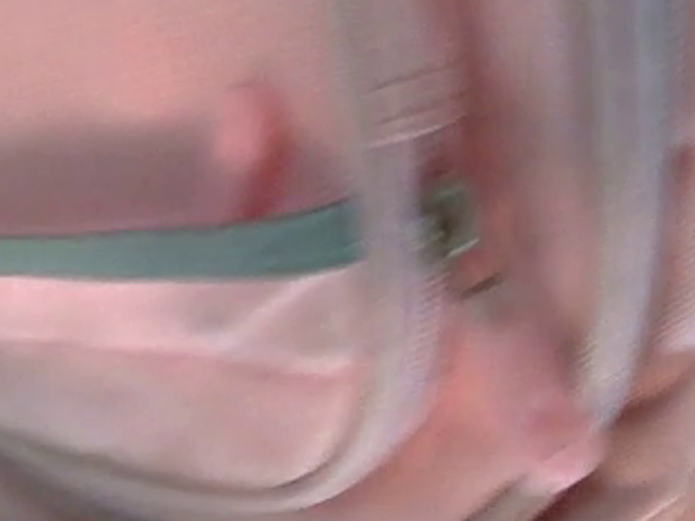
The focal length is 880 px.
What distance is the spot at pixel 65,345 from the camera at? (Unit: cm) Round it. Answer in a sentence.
Along the camera's viewing axis, the spot at pixel 65,345 is 20 centimeters out.
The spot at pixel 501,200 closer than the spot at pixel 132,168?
yes
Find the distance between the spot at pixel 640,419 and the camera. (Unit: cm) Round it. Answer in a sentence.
Measured from the camera, the spot at pixel 640,419 is 16 centimeters away.
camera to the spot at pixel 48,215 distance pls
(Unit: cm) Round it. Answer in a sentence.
The photo places the spot at pixel 48,215 at a depth of 20 centimeters.
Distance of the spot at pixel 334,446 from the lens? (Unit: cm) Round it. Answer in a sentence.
The spot at pixel 334,446 has a depth from the camera of 16 centimeters.
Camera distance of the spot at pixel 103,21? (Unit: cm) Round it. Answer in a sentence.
Relative to the camera, the spot at pixel 103,21 sits at a depth of 18 centimeters.
